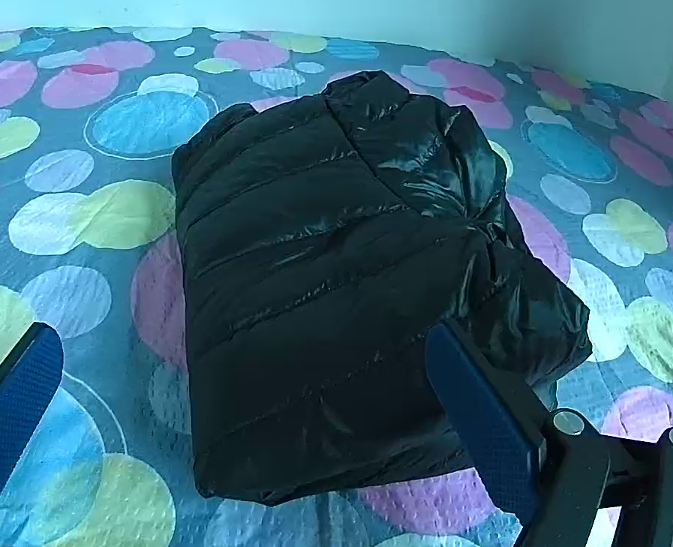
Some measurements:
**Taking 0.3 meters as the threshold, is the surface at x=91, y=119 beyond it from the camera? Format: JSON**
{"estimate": true}

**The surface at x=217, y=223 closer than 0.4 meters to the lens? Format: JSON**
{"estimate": true}

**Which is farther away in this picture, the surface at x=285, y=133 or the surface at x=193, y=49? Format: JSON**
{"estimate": "surface at x=193, y=49"}

